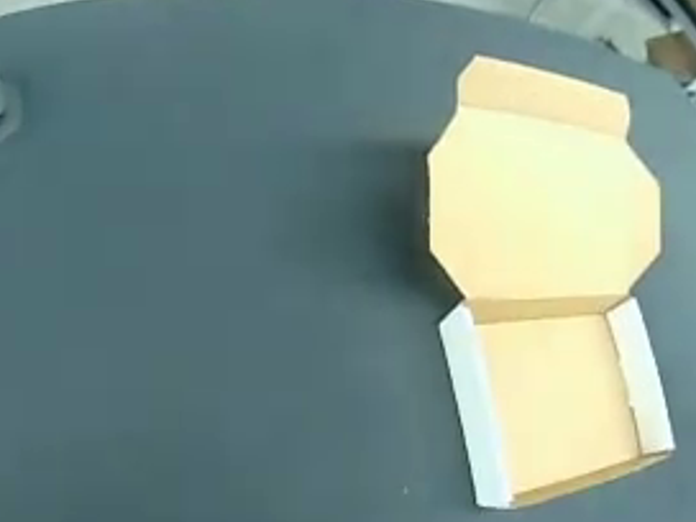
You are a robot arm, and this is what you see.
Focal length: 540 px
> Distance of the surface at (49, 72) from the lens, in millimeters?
Somewhere near 429 mm.
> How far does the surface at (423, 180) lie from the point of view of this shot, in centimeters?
47.9 cm, roughly.
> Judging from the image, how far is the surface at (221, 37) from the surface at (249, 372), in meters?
It comes to 0.341 m.
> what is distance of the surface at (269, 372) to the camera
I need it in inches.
Somewhere near 14.2 in.
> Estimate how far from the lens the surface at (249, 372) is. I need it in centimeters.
Its depth is about 35.6 cm.
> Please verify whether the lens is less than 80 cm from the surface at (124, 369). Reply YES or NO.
YES.
